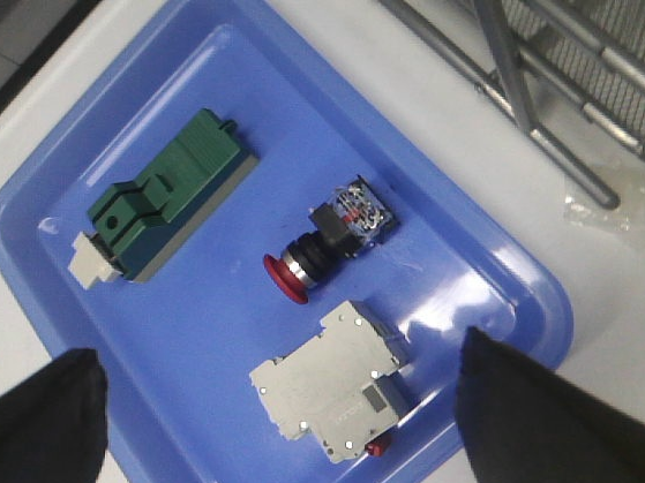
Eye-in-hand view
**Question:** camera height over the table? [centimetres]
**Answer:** 33.9 centimetres.

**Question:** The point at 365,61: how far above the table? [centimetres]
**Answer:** 0.0 centimetres.

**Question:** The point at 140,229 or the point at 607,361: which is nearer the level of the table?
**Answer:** The point at 607,361.

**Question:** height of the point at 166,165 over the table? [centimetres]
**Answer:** 3.5 centimetres.

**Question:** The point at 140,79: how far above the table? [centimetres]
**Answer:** 2.1 centimetres.

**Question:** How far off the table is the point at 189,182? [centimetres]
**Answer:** 3.4 centimetres.

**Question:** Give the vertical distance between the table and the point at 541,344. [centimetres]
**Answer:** 3.4 centimetres.

